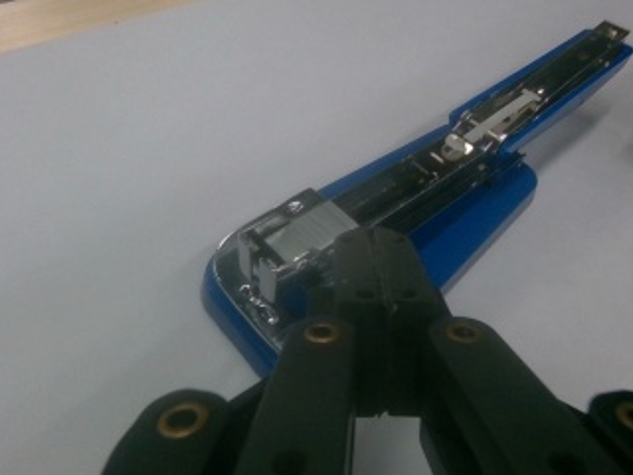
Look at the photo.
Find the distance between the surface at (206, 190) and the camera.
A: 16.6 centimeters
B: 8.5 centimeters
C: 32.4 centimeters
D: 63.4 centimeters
A: 16.6 centimeters
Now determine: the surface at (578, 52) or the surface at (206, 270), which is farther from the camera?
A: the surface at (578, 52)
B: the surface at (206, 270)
A: the surface at (578, 52)
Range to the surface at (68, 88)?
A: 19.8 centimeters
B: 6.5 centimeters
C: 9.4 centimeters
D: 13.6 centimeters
A: 19.8 centimeters
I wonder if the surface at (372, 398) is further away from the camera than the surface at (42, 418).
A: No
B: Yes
A: No
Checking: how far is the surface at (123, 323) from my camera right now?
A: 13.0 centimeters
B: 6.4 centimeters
A: 13.0 centimeters
